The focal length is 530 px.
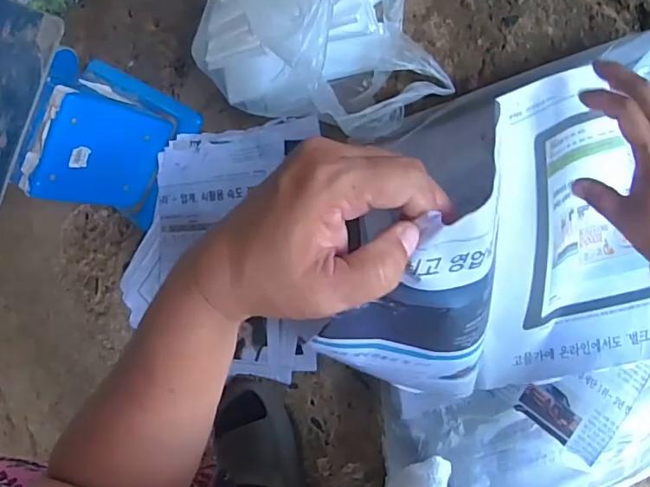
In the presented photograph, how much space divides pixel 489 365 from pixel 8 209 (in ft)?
2.900

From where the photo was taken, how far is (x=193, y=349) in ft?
0.854

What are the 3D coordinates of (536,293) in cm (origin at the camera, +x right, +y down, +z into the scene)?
(19.3, 4.4, 44.9)

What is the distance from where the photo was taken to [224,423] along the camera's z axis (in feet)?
2.126

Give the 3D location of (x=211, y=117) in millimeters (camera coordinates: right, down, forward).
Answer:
(-151, -174, 705)

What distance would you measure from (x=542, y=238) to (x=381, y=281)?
0.265 metres

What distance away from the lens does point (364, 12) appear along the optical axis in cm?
56.7

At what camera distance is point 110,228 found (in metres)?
0.792

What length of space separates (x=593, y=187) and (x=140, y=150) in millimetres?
558

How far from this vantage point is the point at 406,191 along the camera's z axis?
0.224 metres

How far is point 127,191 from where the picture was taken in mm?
697

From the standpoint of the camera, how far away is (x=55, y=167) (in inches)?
22.49

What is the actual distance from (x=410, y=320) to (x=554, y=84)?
0.235 m

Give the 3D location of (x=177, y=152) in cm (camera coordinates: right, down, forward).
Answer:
(-20.1, -12.7, 70.7)

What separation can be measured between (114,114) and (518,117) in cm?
47.8

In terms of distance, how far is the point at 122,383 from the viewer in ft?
0.921

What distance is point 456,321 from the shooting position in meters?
0.320

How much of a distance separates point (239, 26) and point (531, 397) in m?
0.537
